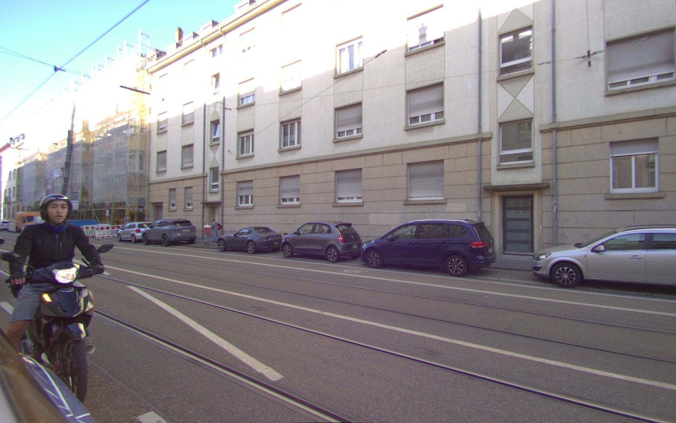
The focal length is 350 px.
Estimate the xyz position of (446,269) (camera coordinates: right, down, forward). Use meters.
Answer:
(3.60, 1.81, 11.08)

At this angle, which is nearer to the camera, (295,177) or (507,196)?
(507,196)

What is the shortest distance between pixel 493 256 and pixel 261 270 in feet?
22.7

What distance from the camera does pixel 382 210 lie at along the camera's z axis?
53.7 ft

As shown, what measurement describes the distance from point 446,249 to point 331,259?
15.1ft

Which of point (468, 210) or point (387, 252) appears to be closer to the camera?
point (387, 252)

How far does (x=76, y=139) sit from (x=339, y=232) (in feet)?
124

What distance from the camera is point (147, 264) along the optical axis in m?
12.2

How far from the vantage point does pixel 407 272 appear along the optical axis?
36.3 feet

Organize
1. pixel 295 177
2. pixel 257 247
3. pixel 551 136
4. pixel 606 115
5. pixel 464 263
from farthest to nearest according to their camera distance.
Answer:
pixel 295 177, pixel 257 247, pixel 551 136, pixel 606 115, pixel 464 263

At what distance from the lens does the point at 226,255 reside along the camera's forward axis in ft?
53.9

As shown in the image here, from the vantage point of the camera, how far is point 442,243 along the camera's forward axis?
1039 centimetres

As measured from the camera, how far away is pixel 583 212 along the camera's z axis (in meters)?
11.7

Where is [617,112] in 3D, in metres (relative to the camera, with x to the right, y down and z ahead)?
(9.08, -3.03, 11.21)

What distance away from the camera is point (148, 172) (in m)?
31.3

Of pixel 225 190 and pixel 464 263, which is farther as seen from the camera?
pixel 225 190

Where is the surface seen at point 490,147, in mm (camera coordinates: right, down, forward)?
(6086, -2342, 13511)

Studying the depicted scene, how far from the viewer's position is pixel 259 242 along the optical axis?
16.2m

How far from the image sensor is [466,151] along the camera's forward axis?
14.1 metres

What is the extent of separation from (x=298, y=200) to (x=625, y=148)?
14830mm

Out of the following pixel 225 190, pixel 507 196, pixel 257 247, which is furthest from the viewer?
pixel 225 190

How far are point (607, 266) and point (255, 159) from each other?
18.6 m

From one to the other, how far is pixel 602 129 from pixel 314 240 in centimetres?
1049
